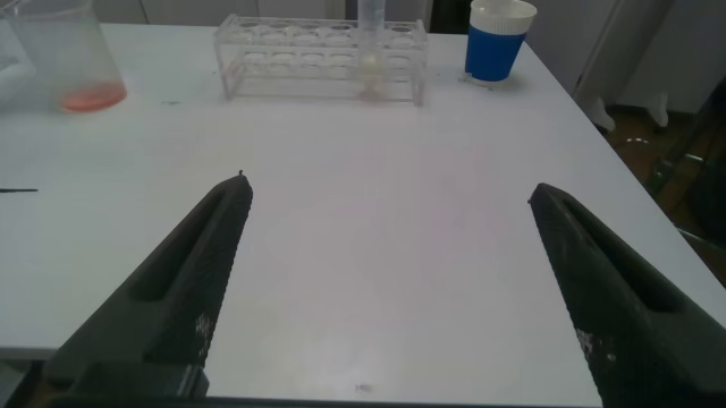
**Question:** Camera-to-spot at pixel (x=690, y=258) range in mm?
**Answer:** roughly 285 millimetres

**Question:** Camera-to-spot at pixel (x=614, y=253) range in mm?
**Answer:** roughly 89 millimetres

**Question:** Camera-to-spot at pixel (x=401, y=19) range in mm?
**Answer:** roughly 1139 millimetres

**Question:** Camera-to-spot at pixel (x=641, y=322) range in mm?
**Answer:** roughly 73 millimetres

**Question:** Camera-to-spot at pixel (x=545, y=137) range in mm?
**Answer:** roughly 399 millimetres

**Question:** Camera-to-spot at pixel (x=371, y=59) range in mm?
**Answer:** roughly 419 millimetres

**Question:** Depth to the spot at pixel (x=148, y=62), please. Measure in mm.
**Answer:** roughly 513 millimetres

